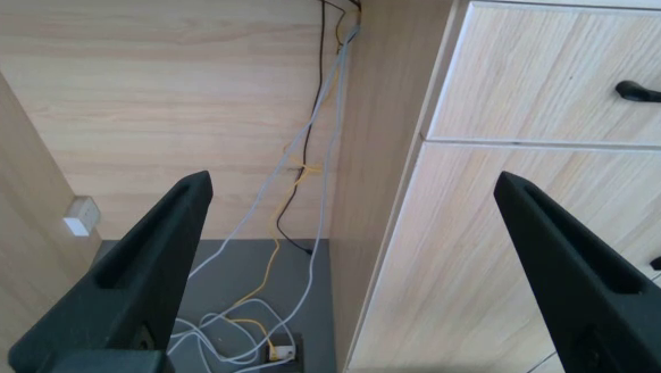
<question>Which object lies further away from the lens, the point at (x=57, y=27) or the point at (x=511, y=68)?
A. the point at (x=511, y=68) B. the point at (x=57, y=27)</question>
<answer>B</answer>
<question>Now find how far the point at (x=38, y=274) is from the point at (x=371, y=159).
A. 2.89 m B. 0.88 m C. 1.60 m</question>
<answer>B</answer>
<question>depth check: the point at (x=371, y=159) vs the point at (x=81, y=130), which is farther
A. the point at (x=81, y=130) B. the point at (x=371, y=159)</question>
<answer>A</answer>
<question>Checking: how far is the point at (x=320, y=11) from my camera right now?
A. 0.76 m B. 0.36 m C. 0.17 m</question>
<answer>A</answer>
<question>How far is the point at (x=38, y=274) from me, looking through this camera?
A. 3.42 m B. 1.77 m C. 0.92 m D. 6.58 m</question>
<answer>C</answer>
